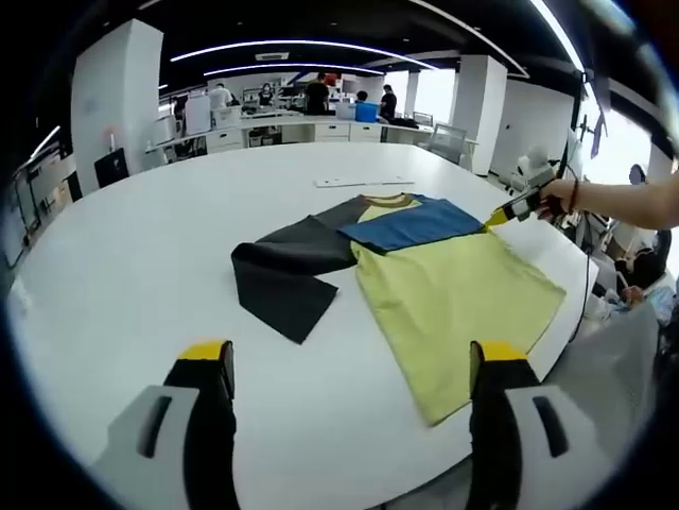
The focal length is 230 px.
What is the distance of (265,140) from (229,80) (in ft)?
9.280

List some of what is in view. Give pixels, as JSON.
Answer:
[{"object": "thick white square pillar", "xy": [111, 90]}, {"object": "dark monitor", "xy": [110, 167]}]

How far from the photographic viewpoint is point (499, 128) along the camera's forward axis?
3.617 metres

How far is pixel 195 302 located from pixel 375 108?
2.815 meters

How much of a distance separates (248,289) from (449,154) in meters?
3.026

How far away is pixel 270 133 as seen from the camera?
159.74 inches

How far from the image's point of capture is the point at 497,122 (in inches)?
128.94

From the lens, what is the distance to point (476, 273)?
317 millimetres

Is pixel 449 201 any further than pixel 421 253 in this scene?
Yes

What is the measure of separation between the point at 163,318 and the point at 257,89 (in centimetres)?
633.6

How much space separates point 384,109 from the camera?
421.1cm

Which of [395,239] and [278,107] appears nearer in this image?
[395,239]

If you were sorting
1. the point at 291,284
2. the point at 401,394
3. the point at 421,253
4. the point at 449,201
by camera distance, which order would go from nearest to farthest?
1. the point at 401,394
2. the point at 291,284
3. the point at 421,253
4. the point at 449,201

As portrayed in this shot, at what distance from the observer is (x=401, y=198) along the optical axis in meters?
0.513

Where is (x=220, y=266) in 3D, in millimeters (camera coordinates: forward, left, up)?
(289, 189, -21)

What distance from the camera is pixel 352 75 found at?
5481mm

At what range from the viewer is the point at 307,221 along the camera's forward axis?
0.395 metres

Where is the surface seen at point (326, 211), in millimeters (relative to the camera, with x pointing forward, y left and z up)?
(433, 46, 77)
